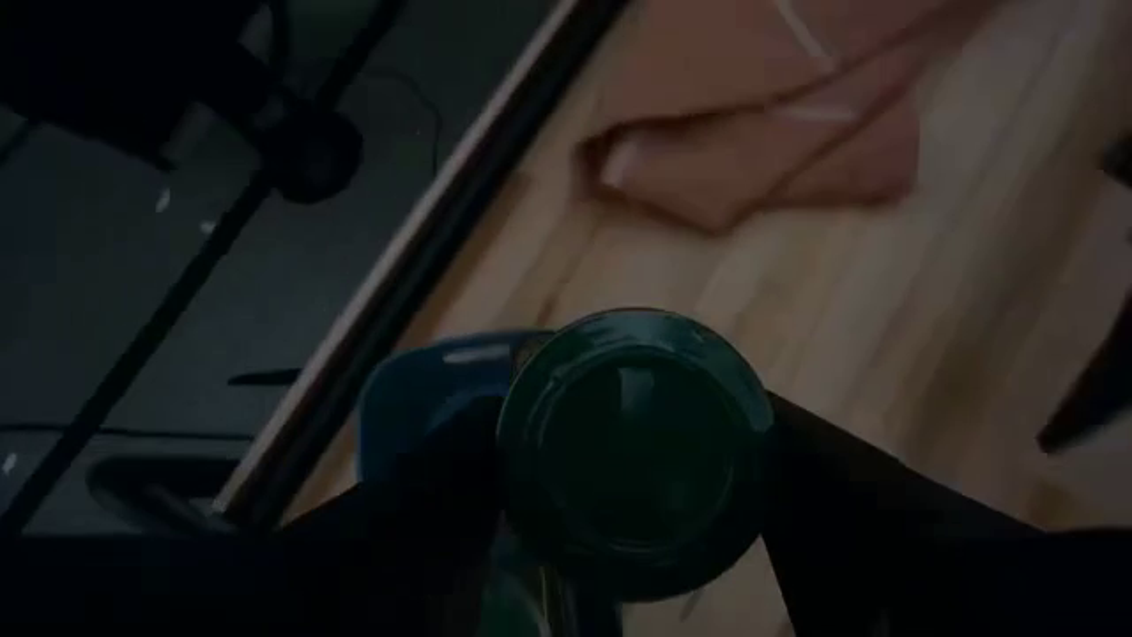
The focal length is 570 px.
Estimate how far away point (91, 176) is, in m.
1.552
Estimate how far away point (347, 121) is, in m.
1.452
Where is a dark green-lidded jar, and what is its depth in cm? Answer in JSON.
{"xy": [632, 445], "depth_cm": 8.8}
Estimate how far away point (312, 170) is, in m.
1.385
